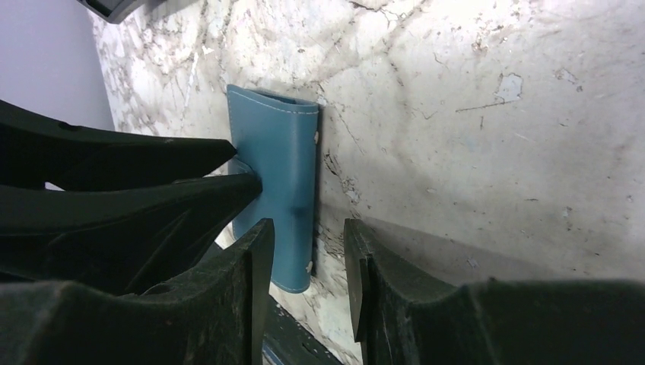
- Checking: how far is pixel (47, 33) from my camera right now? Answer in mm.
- 555 mm, roughly.
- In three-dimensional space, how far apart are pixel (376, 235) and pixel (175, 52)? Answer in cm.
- Straight line: 24.7 cm.
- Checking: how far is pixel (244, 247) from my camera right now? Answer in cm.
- It's 10.5 cm away.
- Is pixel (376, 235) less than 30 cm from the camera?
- yes
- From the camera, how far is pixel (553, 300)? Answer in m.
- About 0.033 m.
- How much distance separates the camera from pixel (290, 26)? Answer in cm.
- Roughly 15.8 cm.
